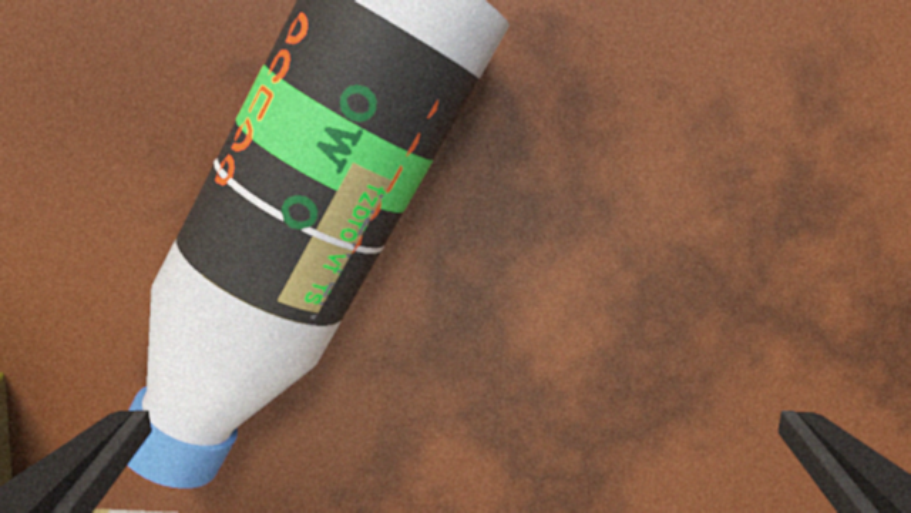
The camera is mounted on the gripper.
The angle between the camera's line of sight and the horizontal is 76 deg.
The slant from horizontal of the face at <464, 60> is 49 deg.
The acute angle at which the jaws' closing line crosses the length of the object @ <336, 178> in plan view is 60 deg.
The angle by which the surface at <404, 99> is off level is 25 deg.
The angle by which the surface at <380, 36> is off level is 2 deg.
